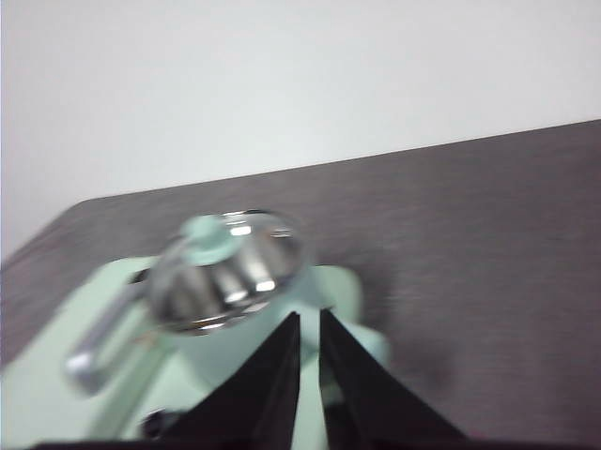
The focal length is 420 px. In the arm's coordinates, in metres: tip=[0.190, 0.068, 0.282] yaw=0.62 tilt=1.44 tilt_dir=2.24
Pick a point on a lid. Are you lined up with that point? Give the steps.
Lid: at (224, 272)
Going straight down, the gripper lands: below the image
Gap right in the image ≈ -0.116 m
Gap up in the image ≈ 0.216 m
Image right, in the arm's axes = (cos(yaw), sin(yaw)) = (cos(0.62), sin(0.62)) = (0.814, 0.581)
Image up, in the arm's axes = (-sin(yaw), cos(yaw)) = (-0.581, 0.814)
Move = gap right · image right + gap up · image up = -0.116 · (0.814, 0.581) + 0.216 · (-0.581, 0.814) = (-0.220, 0.108) m
Goal = tip + move = (0.190, 0.068) + (-0.220, 0.108) = (-0.030, 0.176) m
Distance to move = √((-0.220)² + 0.108²) = 0.245 m
Lined up (within 0.02 m)? 0.245 ≥ 0.02, so no
